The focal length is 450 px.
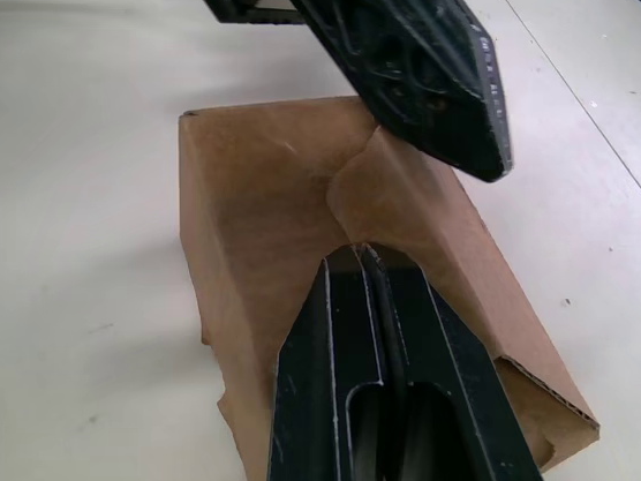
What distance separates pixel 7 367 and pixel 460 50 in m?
0.139

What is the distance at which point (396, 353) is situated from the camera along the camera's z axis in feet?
0.211

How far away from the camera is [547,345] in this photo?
0.099 metres

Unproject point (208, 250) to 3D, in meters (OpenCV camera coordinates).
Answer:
(-0.028, 0.003, 0.112)

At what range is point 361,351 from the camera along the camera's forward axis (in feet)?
0.213

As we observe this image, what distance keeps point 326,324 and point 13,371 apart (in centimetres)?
10.1

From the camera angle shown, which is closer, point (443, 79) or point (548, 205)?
point (443, 79)

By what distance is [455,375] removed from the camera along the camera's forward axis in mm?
62

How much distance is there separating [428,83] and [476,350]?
0.190 ft

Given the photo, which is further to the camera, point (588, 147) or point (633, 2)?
point (633, 2)

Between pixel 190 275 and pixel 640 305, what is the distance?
182 millimetres

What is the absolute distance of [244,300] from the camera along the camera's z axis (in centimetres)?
9.2

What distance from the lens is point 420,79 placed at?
98 millimetres

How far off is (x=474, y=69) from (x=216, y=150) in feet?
0.196

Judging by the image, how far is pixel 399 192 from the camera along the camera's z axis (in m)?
0.106

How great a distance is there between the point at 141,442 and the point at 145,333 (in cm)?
3.0

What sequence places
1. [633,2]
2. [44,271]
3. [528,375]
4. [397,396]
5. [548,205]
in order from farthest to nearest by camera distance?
[633,2] > [548,205] > [44,271] > [528,375] > [397,396]

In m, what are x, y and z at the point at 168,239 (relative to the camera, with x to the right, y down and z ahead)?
(-0.050, 0.000, 0.150)

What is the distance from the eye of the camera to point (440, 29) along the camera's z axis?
9.3 centimetres

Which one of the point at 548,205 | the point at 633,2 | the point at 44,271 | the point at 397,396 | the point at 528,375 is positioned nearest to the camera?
the point at 397,396

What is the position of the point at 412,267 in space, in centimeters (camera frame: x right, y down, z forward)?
(1.9, 0.5, 9.3)

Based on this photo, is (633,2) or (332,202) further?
(633,2)

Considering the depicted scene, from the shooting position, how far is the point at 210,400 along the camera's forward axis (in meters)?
0.130
